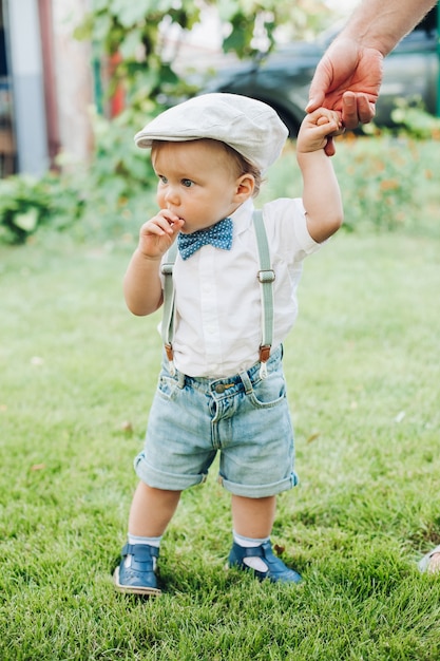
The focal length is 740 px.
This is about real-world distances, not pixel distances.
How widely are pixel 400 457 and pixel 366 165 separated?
432 centimetres

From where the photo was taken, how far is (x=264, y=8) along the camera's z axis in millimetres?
6062

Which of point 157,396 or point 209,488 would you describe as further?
point 209,488

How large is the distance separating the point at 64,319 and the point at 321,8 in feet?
26.9

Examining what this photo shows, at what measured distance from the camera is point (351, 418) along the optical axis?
289cm

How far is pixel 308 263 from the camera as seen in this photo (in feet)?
17.8

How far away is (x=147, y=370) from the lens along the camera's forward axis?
11.5 feet

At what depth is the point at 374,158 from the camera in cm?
646

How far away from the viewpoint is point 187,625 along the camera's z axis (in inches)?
69.4

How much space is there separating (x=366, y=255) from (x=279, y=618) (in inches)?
161

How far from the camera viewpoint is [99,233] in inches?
257

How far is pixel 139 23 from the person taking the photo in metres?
6.26

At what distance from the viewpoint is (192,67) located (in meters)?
6.82

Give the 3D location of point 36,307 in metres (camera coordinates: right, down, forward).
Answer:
(-1.14, -0.14, 4.62)

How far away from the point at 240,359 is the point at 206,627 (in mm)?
640

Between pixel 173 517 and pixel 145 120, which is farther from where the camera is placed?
pixel 145 120

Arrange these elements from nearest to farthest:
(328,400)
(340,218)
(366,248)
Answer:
1. (340,218)
2. (328,400)
3. (366,248)

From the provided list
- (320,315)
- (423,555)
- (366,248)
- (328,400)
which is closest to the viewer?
(423,555)

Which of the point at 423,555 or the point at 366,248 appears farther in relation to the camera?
the point at 366,248

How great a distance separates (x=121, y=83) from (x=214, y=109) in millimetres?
5584

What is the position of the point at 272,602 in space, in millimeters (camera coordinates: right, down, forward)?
(132, 677, 1854)

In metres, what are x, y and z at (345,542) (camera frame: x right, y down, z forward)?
(0.36, 0.61, 2.13)

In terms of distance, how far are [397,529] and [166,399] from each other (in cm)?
83
